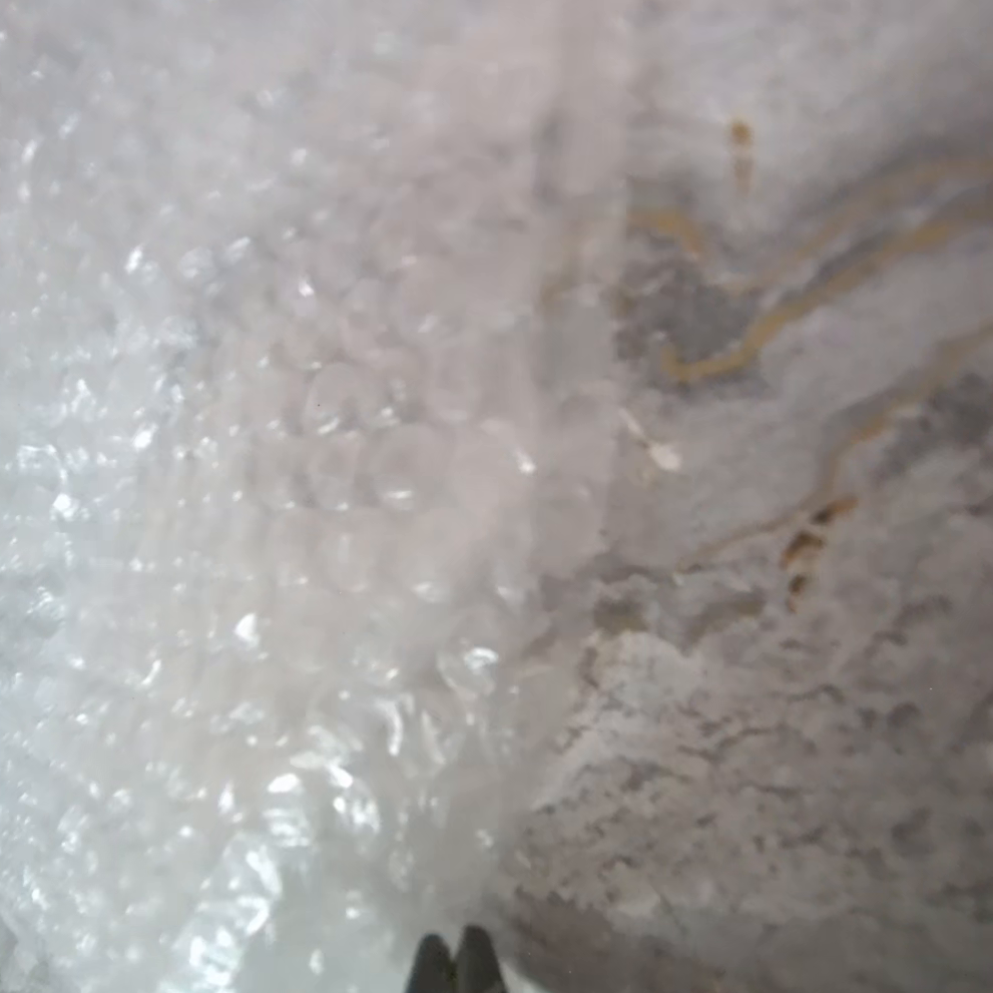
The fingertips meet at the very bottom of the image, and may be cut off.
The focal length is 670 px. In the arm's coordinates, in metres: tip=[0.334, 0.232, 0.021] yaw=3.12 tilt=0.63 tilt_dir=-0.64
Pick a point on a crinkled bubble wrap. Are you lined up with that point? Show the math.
Crinkled bubble wrap: at (160, 660)
Spot straight below the gripper: (493, 938)
Error right in the picture: about -0.072 m
Error up in the picture: about 0.032 m
Picture right, in the arm's axes = (cos(yaw), sin(yaw)) = (cos(3.12), sin(3.12)) = (-1.000, 0.022)
Picture up, in the arm's axes = (-sin(yaw), cos(yaw)) = (-0.022, -1.000)
Move = error right * picture right + error up * picture up = -0.072 * (-1.000, 0.022) + 0.032 * (-0.022, -1.000) = (0.071, -0.034) m
Target = tip + move = (0.334, 0.232) + (0.071, -0.034) = (0.405, 0.198) m
Distance to move = sqrt(0.071^2 + (-0.034)^2) = 0.079 m
Lined up (within 0.02 m)? 0.079 >= 0.02, so no
